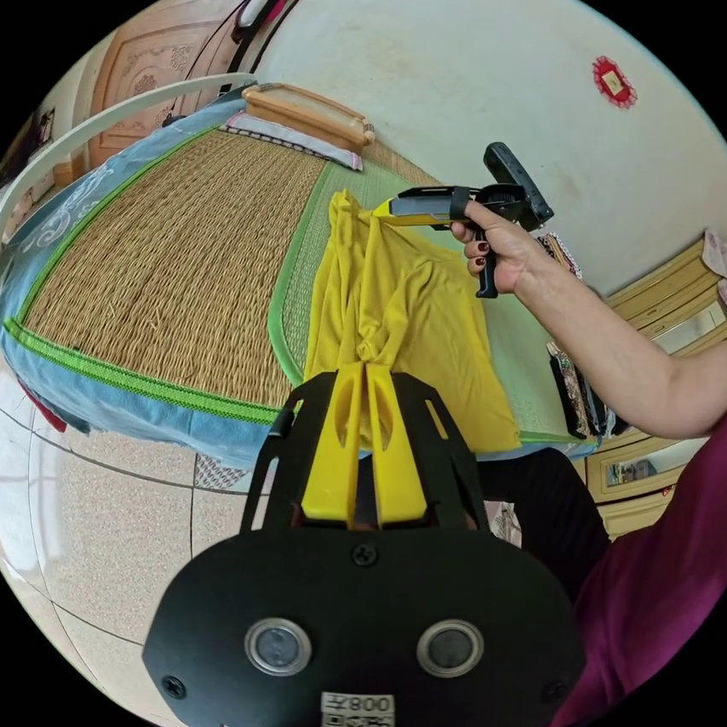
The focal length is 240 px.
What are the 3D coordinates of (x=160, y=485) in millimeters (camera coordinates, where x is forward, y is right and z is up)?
(619, -754, -440)

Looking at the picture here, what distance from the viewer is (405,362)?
38.8 cm

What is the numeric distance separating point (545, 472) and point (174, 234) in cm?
113.0

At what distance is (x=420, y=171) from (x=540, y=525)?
5.328 ft

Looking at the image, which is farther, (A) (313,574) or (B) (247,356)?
(B) (247,356)

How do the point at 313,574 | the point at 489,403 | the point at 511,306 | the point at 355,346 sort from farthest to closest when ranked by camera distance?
1. the point at 511,306
2. the point at 489,403
3. the point at 355,346
4. the point at 313,574

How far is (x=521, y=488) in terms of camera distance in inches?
26.36

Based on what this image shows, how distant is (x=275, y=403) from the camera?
0.267 m

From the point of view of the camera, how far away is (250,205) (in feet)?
1.221

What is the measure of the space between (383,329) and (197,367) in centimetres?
26.6

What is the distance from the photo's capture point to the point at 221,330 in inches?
10.48

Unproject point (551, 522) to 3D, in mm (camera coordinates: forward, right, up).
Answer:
(467, 548, -452)

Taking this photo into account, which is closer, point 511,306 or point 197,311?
point 197,311

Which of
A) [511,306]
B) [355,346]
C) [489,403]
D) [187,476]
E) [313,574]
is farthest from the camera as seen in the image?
[511,306]

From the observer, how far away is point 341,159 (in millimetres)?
602

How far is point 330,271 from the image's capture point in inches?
14.62

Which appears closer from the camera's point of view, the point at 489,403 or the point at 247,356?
the point at 247,356

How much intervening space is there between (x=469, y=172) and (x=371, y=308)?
53.67 inches

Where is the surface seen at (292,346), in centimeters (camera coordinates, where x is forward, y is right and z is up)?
(30.6, -9.3, 2.3)

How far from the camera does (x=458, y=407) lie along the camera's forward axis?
0.422m

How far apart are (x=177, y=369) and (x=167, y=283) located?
4.95 inches

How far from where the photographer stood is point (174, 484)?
0.651 m

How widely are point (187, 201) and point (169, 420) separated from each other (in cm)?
36.9
